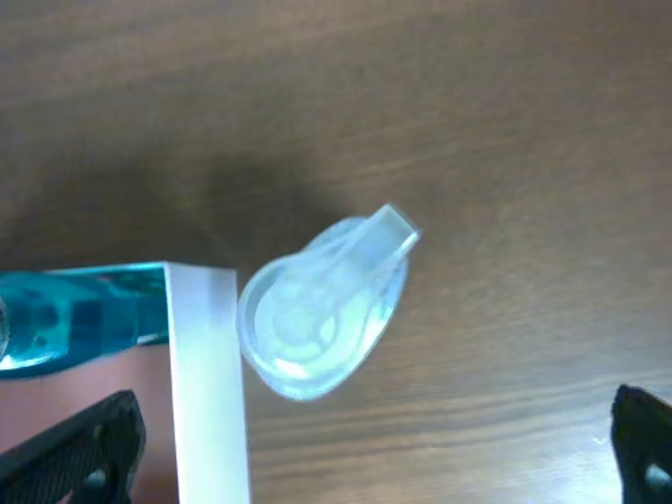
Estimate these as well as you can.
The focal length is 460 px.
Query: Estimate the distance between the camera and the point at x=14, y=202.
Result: I'd estimate 31.6 cm.
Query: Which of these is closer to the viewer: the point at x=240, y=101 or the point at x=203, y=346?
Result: It's the point at x=203, y=346.
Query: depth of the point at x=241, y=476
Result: About 27.3 cm from the camera.
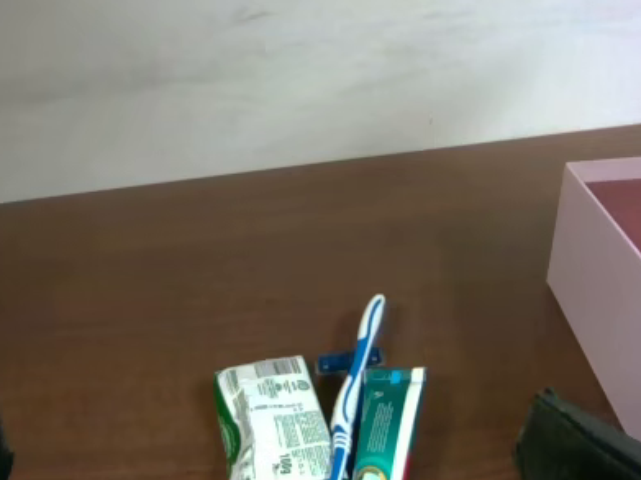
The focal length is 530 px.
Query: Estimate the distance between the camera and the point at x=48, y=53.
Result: I'd estimate 53.7 cm.
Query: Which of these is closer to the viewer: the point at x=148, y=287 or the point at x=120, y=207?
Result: It's the point at x=148, y=287.
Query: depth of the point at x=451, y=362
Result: About 33.9 cm from the camera.
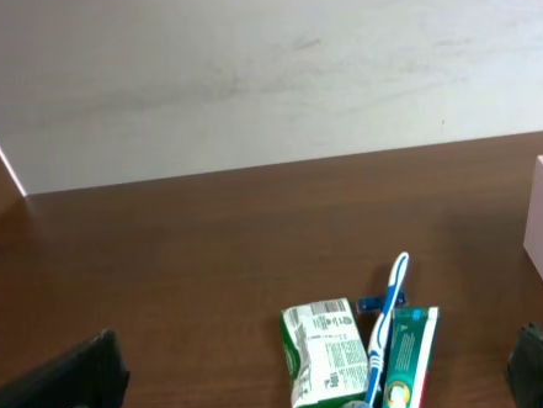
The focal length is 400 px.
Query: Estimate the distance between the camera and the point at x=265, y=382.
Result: I'd estimate 29.2 cm.
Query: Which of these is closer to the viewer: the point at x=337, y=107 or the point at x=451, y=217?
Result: It's the point at x=451, y=217.
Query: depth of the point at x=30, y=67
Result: About 61.6 cm from the camera.
